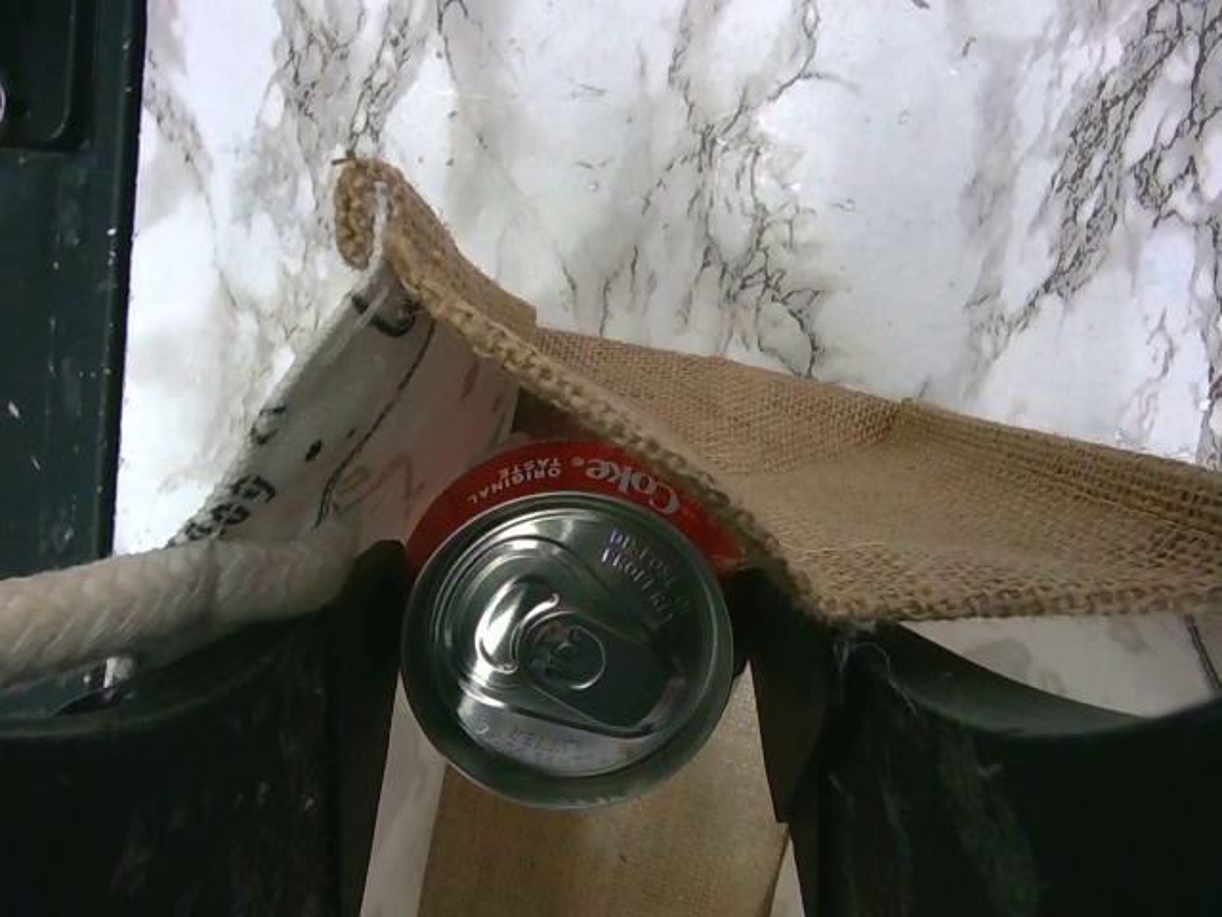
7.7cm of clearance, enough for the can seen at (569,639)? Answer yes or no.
Yes
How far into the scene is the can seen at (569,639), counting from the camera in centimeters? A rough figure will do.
Approximately 12cm
